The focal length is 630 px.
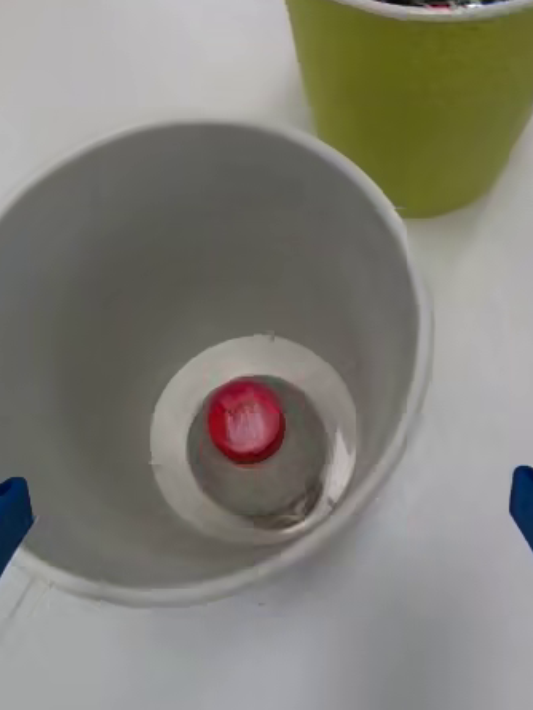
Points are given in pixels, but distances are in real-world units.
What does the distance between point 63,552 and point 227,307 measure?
216mm

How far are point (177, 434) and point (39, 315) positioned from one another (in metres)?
0.157

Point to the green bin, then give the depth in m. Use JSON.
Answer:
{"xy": [425, 106], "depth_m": 0.357}

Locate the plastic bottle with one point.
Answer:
(249, 426)

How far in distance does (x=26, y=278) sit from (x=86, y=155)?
0.068 m

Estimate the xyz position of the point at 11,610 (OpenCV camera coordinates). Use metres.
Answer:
(-0.178, 0.178, 0.450)

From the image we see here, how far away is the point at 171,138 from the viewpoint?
291 mm

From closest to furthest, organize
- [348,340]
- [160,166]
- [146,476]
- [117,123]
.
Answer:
[160,166] → [348,340] → [146,476] → [117,123]

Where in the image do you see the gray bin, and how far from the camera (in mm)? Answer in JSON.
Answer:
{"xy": [106, 281], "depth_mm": 356}

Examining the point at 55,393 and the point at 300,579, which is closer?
the point at 55,393

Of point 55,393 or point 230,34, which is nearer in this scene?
point 55,393

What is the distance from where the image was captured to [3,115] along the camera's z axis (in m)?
0.584

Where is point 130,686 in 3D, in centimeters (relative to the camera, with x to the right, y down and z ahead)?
(-9.0, 21.9, 42.9)

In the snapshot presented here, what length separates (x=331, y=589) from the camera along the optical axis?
429 millimetres

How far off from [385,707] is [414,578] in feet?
0.258

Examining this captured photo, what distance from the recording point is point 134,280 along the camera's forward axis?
372 millimetres

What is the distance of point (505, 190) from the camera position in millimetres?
496

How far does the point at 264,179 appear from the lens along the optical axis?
30.5 cm

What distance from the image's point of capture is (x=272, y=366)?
0.457 metres

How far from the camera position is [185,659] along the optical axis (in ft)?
1.409
